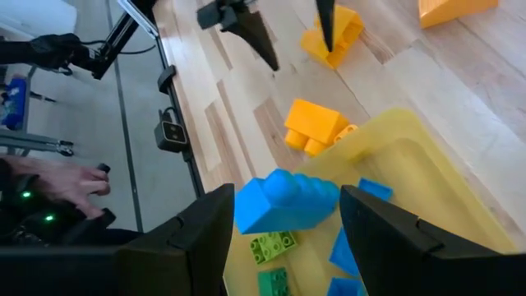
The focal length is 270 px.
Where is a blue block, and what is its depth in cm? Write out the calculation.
Location: (373, 186)
Edges: (359, 181), (390, 195)
Apparent span = √((390 - 359)² + (195 - 181)²) = 34 px
True span ≈ 3.3 cm
Distance from the camera = focal length · true span / apparent span = 270 · 3.3 / 34 = 26.2 cm
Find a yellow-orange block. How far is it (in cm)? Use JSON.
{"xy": [348, 20], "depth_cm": 31.2}
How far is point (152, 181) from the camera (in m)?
2.052
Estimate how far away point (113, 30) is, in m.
0.765
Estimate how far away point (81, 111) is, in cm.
318.4
